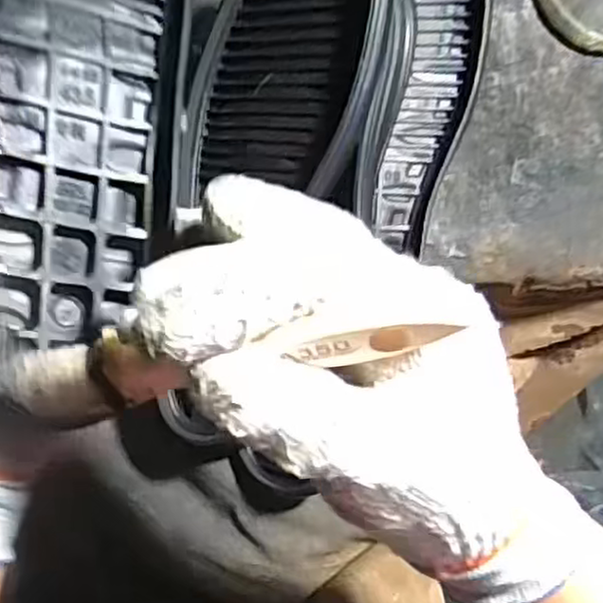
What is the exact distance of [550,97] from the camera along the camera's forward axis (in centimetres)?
53.4

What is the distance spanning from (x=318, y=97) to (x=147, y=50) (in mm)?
140

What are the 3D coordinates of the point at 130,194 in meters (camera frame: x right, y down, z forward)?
(-0.070, -0.041, 0.282)

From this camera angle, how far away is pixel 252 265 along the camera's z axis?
0.239 meters

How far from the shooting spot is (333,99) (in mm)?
406

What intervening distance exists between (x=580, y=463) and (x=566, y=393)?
546 millimetres

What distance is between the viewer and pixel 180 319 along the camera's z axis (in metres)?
0.192

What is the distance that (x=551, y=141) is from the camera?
52.5cm

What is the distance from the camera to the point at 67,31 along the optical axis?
0.895 feet

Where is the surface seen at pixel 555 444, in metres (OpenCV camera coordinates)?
(0.365, 0.224, 1.118)

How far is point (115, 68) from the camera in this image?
0.925 ft

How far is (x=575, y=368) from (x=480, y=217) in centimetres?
18.5

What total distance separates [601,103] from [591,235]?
9.8 centimetres

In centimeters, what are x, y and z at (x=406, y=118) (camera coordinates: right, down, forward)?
(5.7, -10.7, 48.1)

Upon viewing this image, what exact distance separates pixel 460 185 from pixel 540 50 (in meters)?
0.117

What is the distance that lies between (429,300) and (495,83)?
0.329 m

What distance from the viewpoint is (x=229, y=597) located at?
41.0 centimetres

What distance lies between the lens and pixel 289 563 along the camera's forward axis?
0.427 meters
